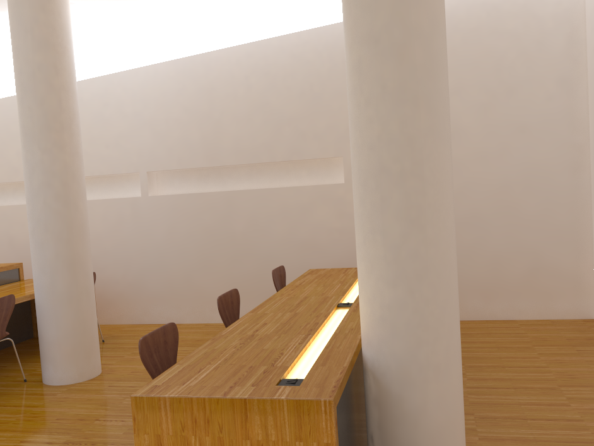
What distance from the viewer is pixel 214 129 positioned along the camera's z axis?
5774mm

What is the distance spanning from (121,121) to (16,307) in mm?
2168

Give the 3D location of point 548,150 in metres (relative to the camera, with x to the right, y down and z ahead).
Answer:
(2.28, -0.66, 5.05)

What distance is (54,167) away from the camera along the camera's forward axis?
412 centimetres

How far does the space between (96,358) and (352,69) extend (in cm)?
319

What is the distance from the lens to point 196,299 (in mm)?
5949

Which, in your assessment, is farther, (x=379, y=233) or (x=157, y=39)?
(x=157, y=39)

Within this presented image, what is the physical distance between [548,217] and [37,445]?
14.5 feet

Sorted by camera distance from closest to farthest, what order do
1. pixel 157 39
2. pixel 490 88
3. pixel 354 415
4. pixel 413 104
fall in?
1. pixel 413 104
2. pixel 354 415
3. pixel 490 88
4. pixel 157 39

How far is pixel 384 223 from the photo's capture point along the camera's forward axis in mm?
2243

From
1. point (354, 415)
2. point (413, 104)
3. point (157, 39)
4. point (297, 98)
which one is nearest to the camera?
point (413, 104)

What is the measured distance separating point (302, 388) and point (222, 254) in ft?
12.9

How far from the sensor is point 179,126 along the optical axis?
5.86m

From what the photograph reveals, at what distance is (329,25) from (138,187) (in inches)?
106

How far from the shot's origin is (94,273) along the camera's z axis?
5.36m

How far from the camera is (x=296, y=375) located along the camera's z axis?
223 centimetres

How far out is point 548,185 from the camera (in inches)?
200

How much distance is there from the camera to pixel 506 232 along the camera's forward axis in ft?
17.0

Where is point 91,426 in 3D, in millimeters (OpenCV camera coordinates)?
(-1231, 1216, 3366)

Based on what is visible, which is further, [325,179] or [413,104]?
[325,179]

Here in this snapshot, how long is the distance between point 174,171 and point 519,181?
3538 millimetres

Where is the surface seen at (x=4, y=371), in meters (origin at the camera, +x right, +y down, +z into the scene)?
(-2.42, 1.23, 4.64)

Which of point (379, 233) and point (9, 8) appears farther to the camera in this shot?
point (9, 8)
